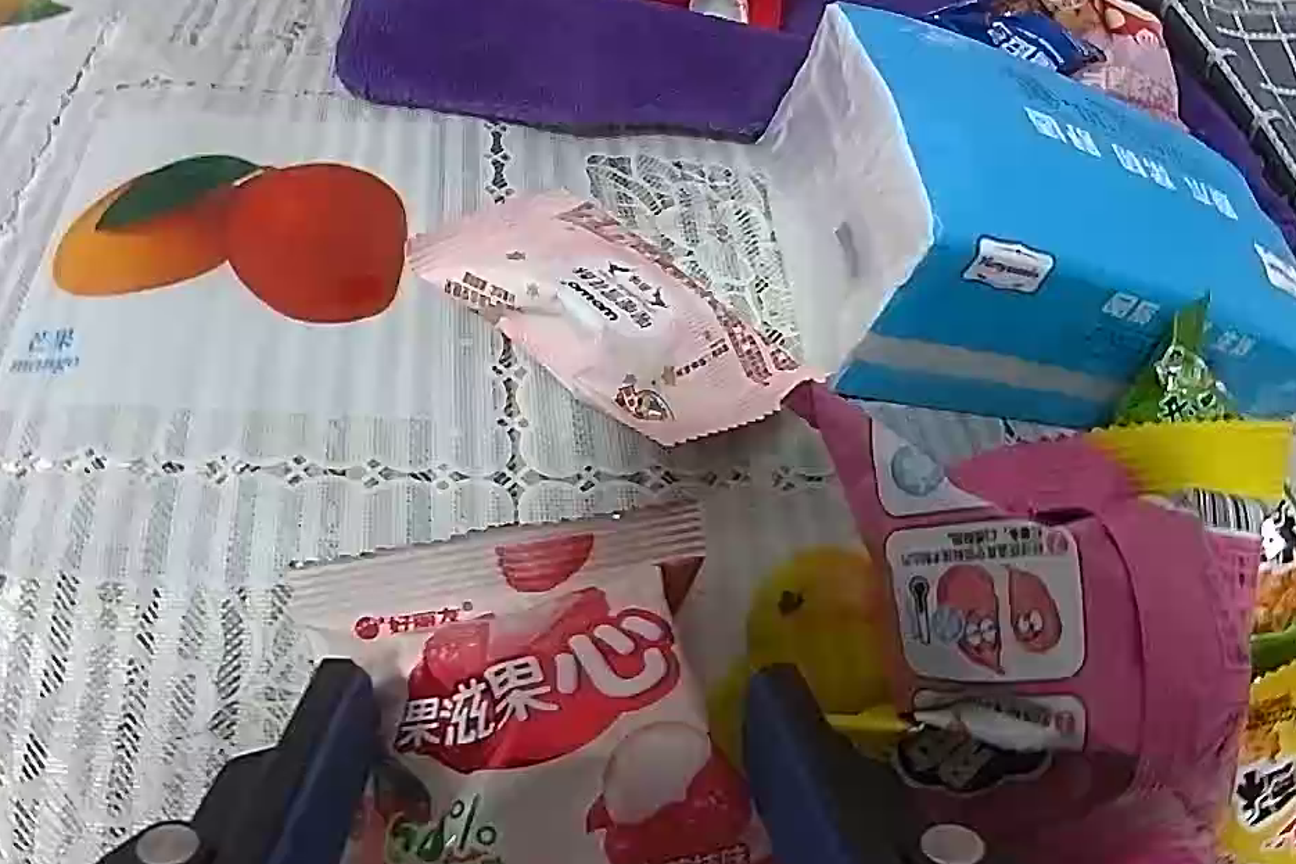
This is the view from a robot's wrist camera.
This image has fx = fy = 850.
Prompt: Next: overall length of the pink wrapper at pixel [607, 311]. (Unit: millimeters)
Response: about 73 mm

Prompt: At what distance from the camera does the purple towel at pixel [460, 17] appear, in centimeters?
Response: about 19.4 cm

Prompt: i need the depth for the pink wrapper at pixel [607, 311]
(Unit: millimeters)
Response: about 157 mm

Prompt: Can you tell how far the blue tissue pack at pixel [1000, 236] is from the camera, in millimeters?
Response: about 139 mm

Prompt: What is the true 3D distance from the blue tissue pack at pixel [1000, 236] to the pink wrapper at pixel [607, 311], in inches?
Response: about 3.0 in

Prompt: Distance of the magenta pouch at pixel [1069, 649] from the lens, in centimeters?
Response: about 9.2 cm

